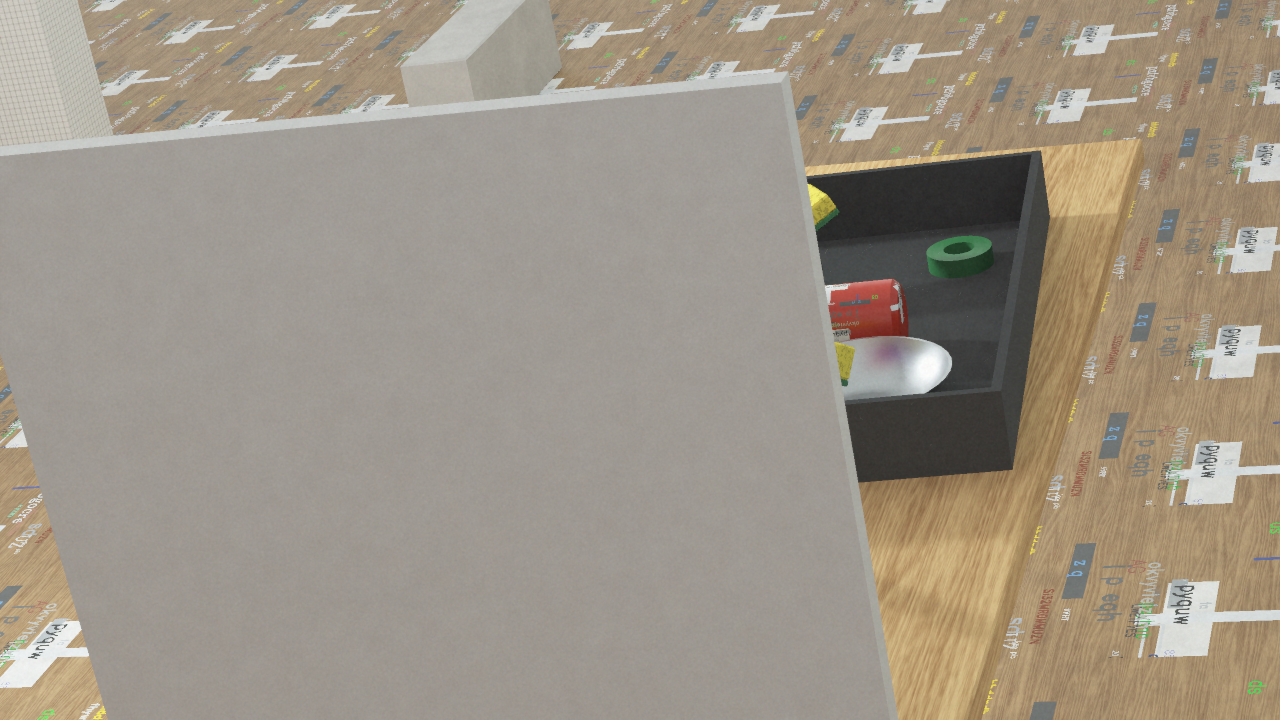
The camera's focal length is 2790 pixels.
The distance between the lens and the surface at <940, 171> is 2.92 meters.
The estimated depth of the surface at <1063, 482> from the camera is 3.83 meters.
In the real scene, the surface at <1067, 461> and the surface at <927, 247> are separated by 1.06 meters, point to point.
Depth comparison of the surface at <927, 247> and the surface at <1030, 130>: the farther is the surface at <1030, 130>.
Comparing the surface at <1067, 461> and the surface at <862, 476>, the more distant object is the surface at <1067, 461>.
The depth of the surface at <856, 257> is 2.91 meters.
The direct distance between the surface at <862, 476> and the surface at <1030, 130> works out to 2.88 meters.
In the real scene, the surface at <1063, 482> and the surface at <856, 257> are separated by 1.02 meters, point to point.
